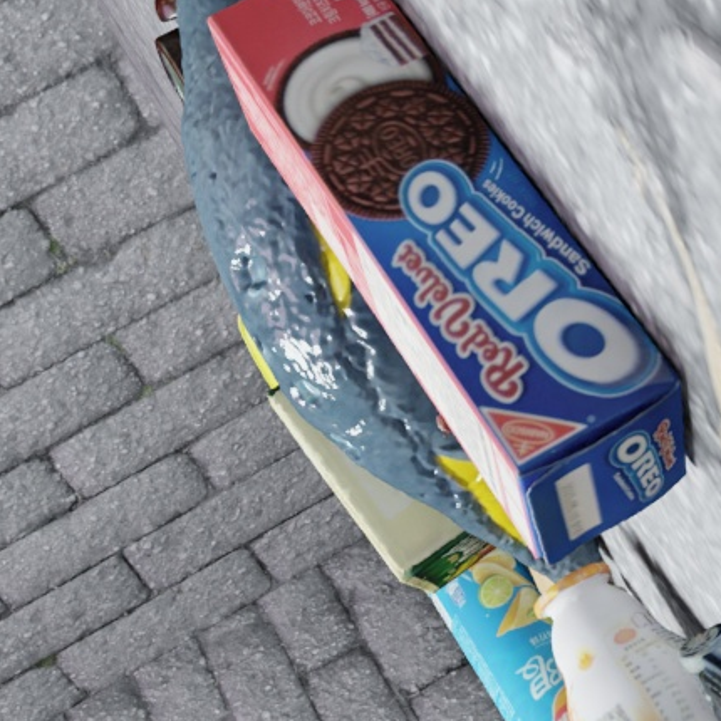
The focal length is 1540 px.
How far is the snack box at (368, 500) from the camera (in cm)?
83.7
